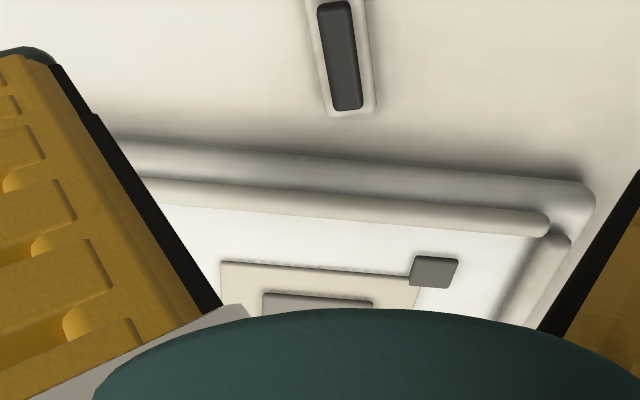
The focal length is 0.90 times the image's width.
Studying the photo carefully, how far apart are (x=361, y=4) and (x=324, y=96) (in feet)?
0.111

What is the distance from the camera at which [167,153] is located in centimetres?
20.7

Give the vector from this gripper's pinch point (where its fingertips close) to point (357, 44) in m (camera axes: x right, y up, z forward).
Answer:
(0.003, 0.037, 0.059)

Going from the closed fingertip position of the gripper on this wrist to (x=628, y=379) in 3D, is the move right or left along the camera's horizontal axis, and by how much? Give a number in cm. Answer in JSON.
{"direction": "right", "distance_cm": 1.9}

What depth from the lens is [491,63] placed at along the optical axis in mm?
189

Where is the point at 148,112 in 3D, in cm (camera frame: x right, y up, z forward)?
(-6.2, 3.1, 20.7)

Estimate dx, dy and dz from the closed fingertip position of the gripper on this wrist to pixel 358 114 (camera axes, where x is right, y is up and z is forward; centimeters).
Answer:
(0.5, 1.8, 7.8)

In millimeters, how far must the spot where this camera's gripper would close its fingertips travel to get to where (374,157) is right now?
101

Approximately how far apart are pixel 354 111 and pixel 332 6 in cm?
4.0

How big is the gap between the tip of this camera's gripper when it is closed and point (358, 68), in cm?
6.7

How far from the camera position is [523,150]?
0.213m

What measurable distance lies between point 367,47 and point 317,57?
16 millimetres

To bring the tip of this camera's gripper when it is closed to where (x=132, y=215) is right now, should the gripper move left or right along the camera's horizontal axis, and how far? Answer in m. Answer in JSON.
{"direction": "left", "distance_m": 0.033}

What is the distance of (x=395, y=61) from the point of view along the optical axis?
0.621 ft

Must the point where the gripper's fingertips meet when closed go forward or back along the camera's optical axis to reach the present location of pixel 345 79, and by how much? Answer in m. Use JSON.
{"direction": "forward", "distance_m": 0.061}

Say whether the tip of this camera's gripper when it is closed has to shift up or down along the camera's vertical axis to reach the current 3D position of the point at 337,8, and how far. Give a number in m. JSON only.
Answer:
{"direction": "up", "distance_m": 0.044}

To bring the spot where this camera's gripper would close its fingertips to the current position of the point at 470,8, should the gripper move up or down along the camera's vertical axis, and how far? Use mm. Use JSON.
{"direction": "up", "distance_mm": 48}

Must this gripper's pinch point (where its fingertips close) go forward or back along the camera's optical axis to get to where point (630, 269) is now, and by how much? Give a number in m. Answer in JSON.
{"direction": "back", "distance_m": 0.040}

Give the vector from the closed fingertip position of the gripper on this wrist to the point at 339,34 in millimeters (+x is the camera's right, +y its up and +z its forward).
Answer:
(-2, 38, 51)

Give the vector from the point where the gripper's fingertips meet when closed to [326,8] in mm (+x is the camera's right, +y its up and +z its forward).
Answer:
(-6, 44, 46)
